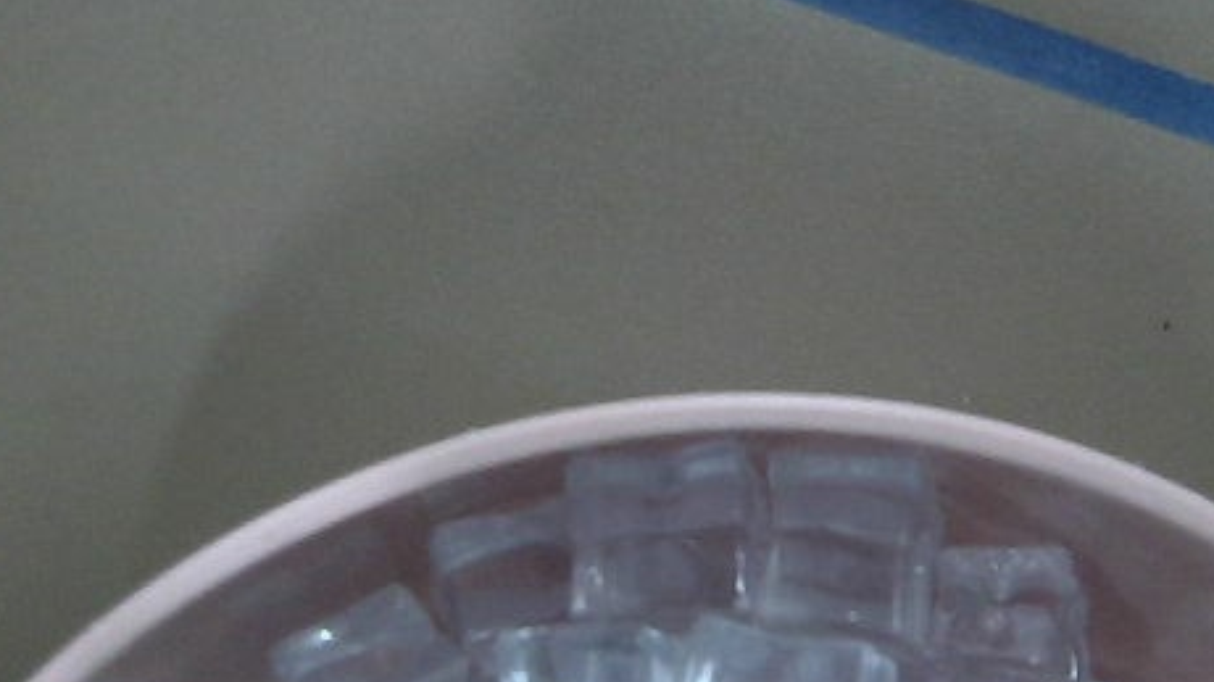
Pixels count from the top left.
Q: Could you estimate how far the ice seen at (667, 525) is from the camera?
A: Approximately 159 mm
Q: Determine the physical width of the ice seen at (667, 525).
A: Approximately 25 mm
